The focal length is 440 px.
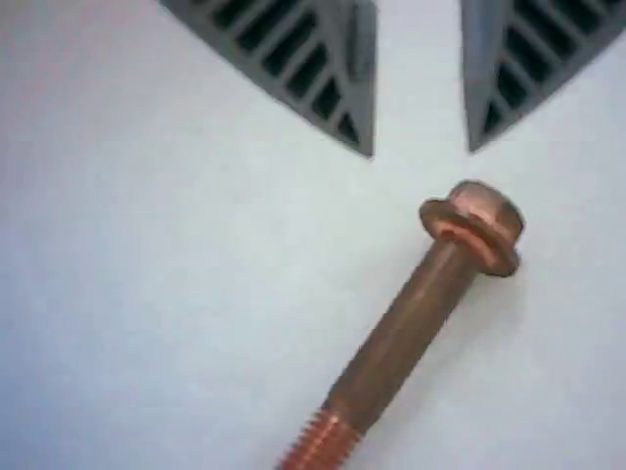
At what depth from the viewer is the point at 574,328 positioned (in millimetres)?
215

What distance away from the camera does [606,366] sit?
0.226 metres

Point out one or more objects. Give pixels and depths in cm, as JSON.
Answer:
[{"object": "copper bolt", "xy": [431, 304], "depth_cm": 18.2}]

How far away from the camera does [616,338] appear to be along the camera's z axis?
0.711 ft

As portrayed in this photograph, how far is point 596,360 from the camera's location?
0.224 metres

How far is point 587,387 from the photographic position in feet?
0.764
